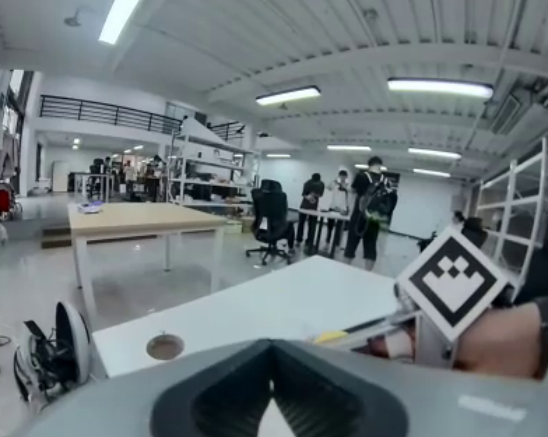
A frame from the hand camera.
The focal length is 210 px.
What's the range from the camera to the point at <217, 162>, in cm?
371.6cm

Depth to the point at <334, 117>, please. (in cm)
394.5cm

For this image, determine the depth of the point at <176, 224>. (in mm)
1128mm

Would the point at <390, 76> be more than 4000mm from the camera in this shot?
no

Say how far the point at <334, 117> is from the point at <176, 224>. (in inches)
153.1in

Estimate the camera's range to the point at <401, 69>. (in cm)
210.4cm

